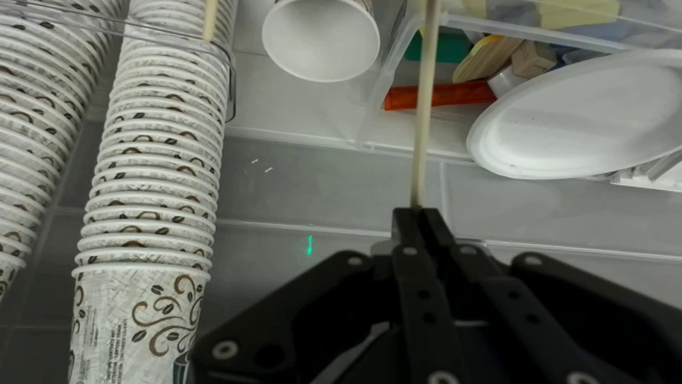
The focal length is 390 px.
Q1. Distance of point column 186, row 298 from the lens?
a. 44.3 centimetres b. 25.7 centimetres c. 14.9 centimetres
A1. b.

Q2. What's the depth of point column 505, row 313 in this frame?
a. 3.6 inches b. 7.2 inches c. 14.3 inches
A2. a.

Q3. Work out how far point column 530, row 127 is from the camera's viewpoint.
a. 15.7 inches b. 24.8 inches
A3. a.

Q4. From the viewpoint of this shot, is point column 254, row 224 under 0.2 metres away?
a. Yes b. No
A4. b.

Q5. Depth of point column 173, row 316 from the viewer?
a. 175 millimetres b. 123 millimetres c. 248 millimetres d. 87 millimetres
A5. c.

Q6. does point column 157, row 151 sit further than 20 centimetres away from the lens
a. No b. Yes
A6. b.

